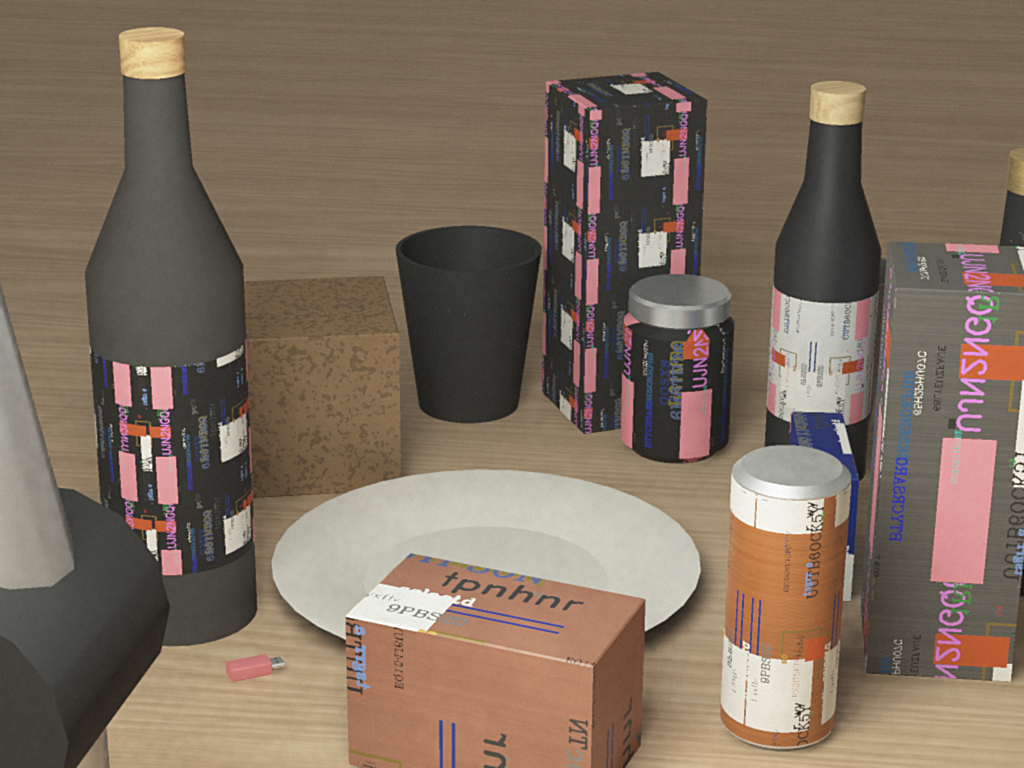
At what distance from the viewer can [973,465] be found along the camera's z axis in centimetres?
103.8

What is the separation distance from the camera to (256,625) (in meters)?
1.128

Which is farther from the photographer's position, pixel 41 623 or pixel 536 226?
pixel 536 226

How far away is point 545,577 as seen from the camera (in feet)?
3.840

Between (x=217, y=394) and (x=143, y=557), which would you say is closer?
(x=143, y=557)

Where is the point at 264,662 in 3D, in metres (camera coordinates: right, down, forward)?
(-0.120, 0.135, 1.078)

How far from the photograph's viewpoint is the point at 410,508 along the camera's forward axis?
1.232 meters

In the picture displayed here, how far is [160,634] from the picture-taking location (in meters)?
0.790

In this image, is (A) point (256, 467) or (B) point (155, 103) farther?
(A) point (256, 467)

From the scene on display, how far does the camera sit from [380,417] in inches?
49.64

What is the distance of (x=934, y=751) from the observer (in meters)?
1.020

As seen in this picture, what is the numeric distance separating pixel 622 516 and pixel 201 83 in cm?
105.5

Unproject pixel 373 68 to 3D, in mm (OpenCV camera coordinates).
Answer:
(-137, -313, 2200)

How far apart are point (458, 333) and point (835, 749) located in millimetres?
418

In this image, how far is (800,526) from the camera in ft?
3.187

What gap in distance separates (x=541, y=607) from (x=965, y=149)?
1080 millimetres

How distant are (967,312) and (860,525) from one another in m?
0.256
